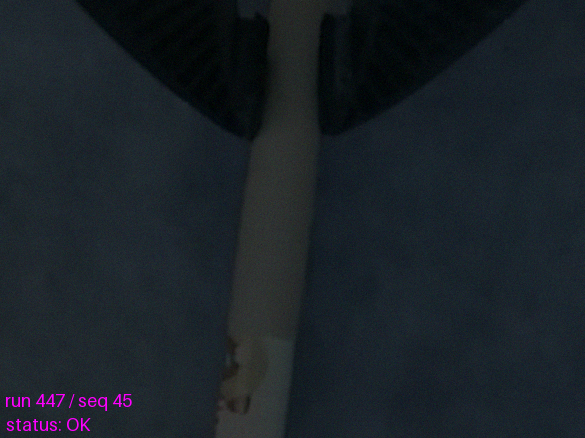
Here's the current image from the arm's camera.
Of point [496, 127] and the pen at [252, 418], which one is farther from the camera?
My answer is point [496, 127].
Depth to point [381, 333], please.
Estimated at 12.4 centimetres.
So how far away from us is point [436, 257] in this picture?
The camera is 12.9 centimetres from point [436, 257].
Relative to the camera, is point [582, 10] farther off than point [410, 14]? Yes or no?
yes
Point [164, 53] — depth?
That's 10.5 centimetres.
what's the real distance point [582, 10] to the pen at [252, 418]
I'd say 9.6 centimetres.
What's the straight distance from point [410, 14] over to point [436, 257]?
About 4.6 centimetres.
